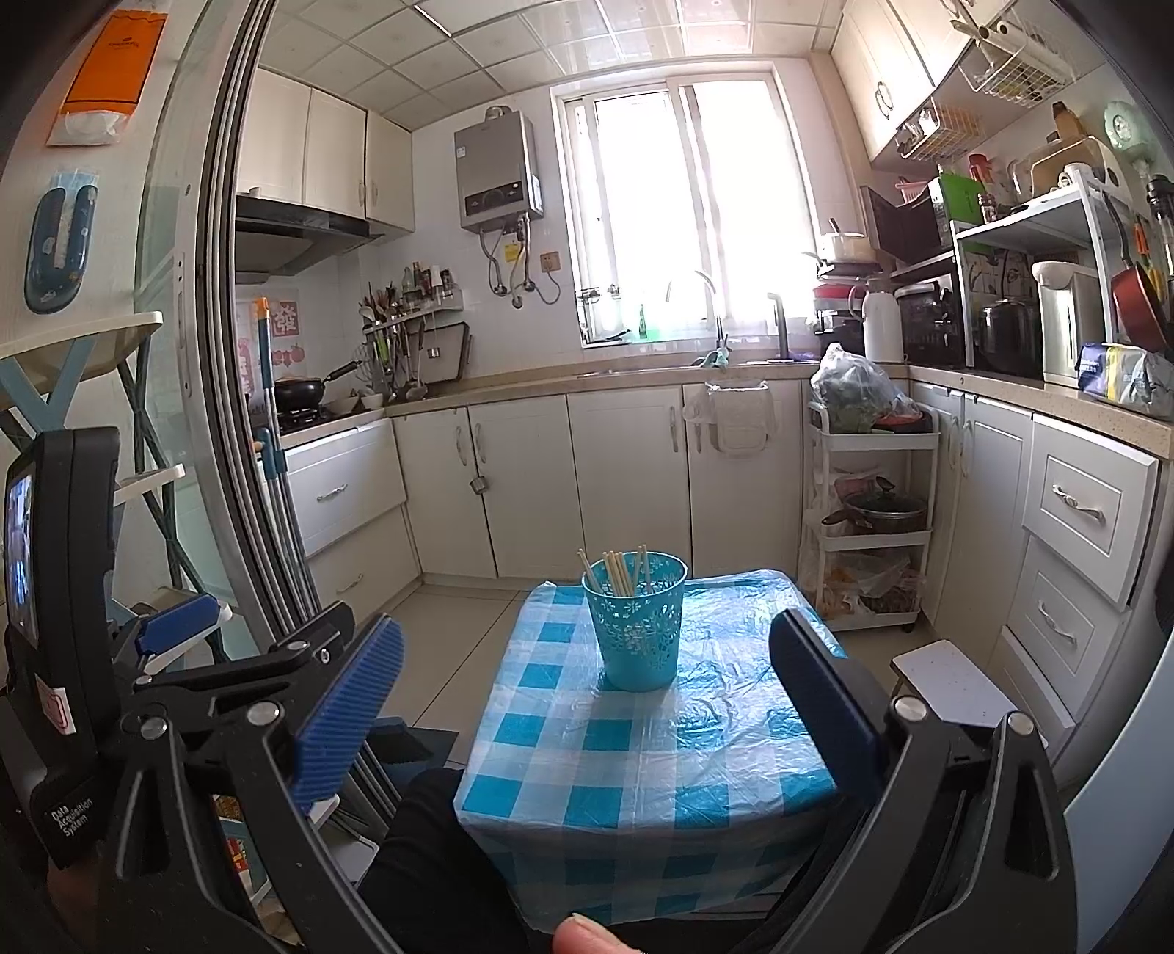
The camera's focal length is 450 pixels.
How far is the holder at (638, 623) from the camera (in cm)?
56.4
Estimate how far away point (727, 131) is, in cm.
148.3
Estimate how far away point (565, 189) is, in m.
1.683
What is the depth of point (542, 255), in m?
1.794
